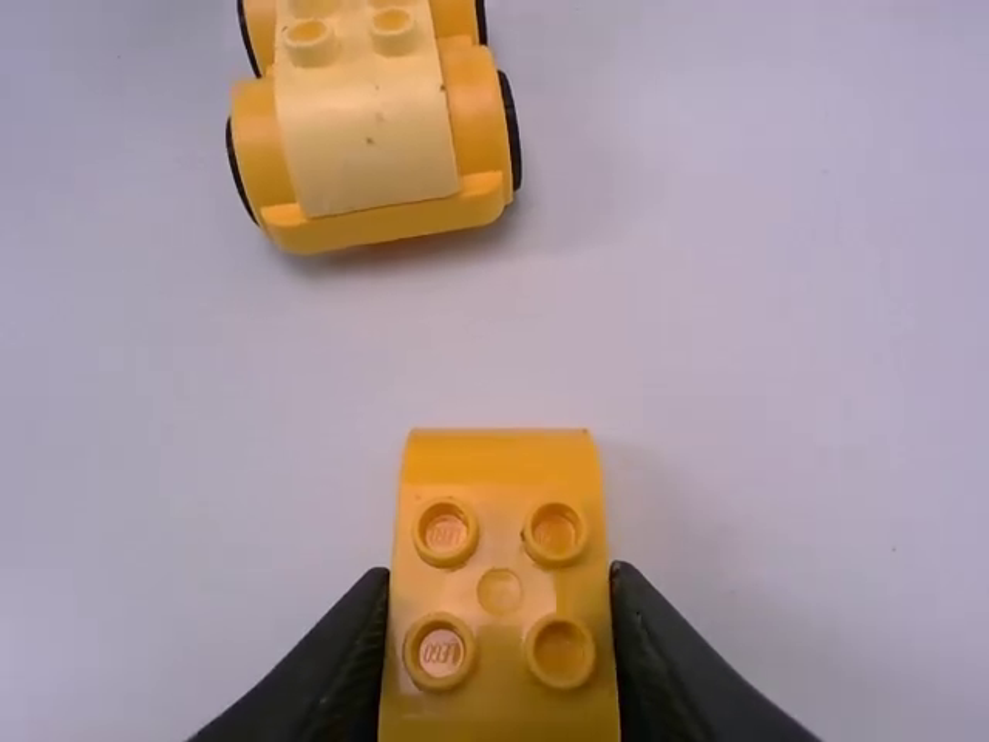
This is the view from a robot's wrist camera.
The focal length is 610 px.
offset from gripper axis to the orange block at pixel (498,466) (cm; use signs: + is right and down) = 0, -2
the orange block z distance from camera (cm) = 9
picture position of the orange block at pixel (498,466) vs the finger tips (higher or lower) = higher
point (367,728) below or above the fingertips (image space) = below
